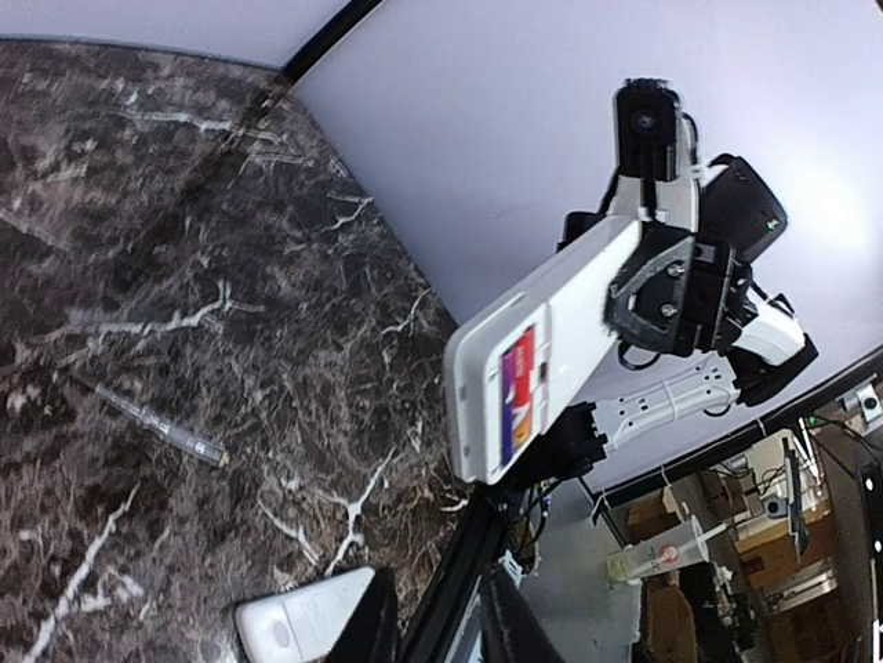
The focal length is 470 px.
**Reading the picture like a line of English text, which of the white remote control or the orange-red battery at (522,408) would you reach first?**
The white remote control

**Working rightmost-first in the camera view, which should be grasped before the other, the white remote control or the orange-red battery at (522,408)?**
The orange-red battery

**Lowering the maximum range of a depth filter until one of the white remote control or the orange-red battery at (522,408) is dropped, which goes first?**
The white remote control

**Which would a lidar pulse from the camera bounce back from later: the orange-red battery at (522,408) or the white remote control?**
The white remote control

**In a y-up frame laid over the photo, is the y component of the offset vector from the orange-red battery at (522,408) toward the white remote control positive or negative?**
Negative

